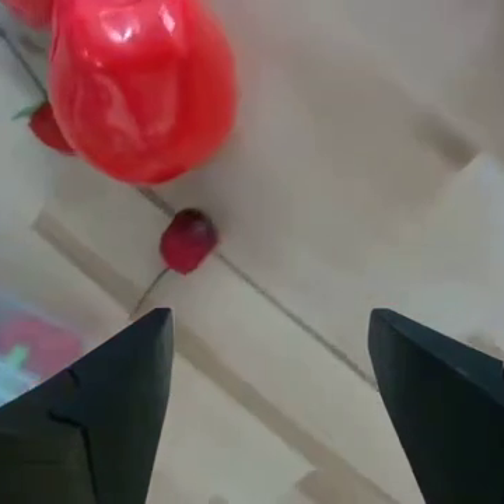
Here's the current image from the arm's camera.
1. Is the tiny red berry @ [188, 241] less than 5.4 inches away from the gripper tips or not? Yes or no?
yes
